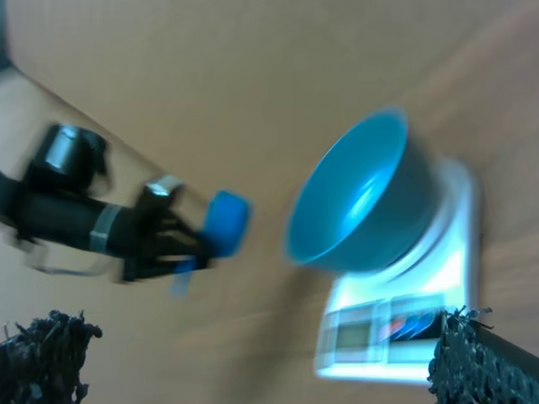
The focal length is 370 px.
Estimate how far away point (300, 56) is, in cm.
64.1
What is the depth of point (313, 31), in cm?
60.0
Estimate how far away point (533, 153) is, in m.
0.299
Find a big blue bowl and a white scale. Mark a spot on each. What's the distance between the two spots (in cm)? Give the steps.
Big blue bowl: at (378, 229), depth ≈ 28.6 cm
White scale: at (378, 332), depth ≈ 30.4 cm
Offset across the image ≈ 8.8 cm
Depth offset = 30.4 - 28.6 = 1.8 cm
Distance = sqrt(offset across the image^2 + depth offset^2) = sqrt(8.8^2 + 1.8^2) = 9.0 cm
